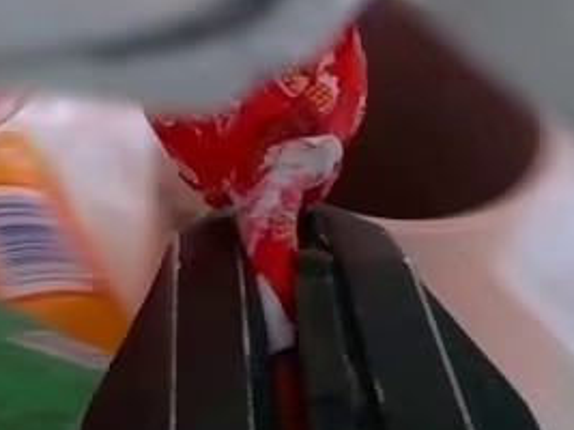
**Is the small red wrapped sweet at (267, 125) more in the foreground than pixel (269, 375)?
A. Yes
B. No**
B.

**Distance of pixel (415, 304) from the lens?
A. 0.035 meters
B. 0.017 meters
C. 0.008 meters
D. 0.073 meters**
D.

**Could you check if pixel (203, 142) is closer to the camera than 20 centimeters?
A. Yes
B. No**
A.

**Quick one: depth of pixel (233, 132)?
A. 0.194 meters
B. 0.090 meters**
B.

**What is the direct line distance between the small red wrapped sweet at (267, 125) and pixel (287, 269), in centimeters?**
2.0 centimeters

